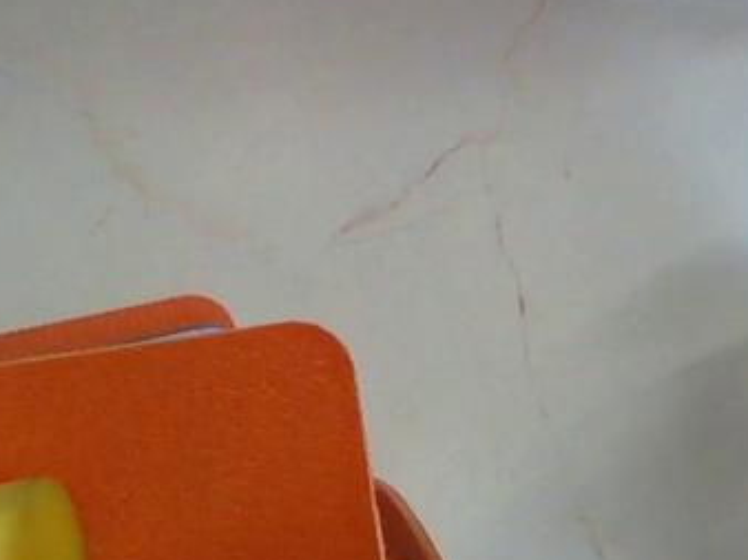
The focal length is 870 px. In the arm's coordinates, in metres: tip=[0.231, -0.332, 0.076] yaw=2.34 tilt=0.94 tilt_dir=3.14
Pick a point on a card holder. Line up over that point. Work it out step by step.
Card holder: at (164, 534)
Spot straight below the gripper: (249, 471)
Gap right in the picture ≈ -0.029 m
Gap up in the picture ≈ 0.000 m
Picture right, in the arm's axes = (cos(yaw), sin(yaw)) = (cos(2.34), sin(2.34)) = (-0.696, 0.718)
Picture up, in the arm's axes = (-sin(yaw), cos(yaw)) = (-0.718, -0.696)
Move = gap right * picture right + gap up * picture up = -0.029 * (-0.696, 0.718) + 0.000 * (-0.718, -0.696) = (0.020, -0.021) m
Goal = tip + move = (0.231, -0.332) + (0.020, -0.021) = (0.251, -0.353) m
Distance to move = sqrt(0.020^2 + (-0.021)^2) = 0.029 m
Lined up before the move (within 0.02 m)? 0.029 >= 0.02, so no
